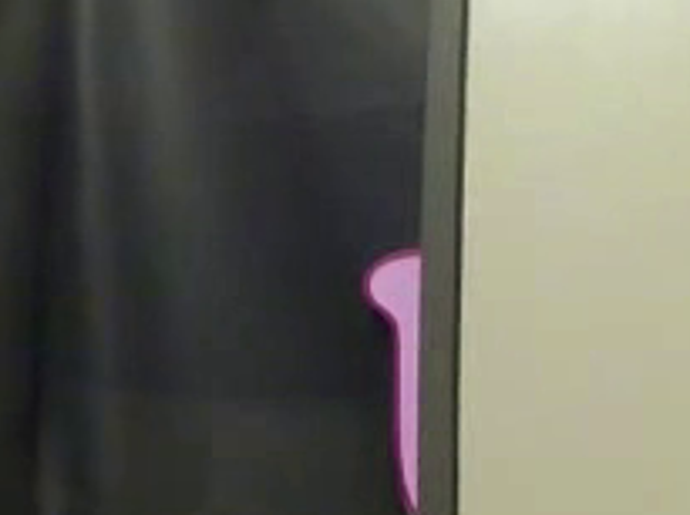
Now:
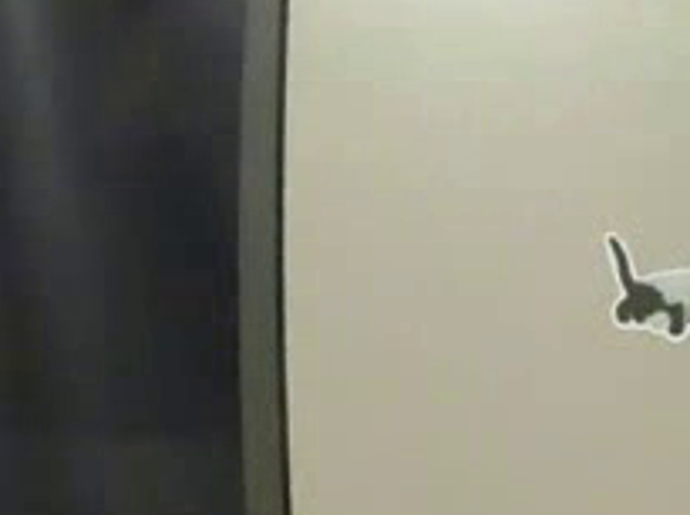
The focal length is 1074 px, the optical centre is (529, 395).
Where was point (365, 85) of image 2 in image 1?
[538, 68]
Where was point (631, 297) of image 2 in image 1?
out of view
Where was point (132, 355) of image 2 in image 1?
[248, 324]
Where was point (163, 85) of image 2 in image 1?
[286, 69]
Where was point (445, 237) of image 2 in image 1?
[609, 207]
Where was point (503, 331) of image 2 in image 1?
[657, 294]
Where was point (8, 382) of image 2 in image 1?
[123, 346]
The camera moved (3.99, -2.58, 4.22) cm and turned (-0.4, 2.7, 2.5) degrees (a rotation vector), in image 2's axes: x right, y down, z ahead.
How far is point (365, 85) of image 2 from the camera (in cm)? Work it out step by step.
Same point in image 1: (538, 68)
Lens distortion: too large to triangulate
Depth ≈ 40.2 cm
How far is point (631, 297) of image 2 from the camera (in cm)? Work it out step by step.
Same point in image 1: out of view, so can't triangulate
Depth ≈ 40.0 cm
